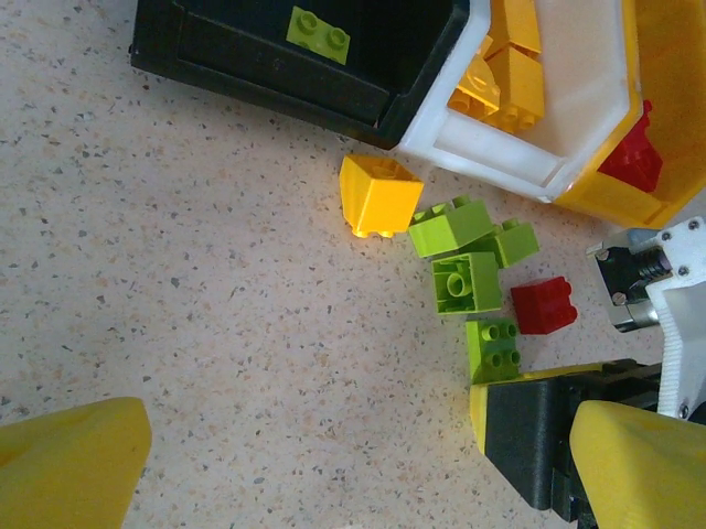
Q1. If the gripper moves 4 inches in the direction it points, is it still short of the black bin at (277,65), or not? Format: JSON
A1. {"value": true}

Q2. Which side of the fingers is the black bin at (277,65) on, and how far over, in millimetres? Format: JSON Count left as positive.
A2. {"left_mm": 34}

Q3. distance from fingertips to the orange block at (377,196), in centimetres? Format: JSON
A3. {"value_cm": 13}

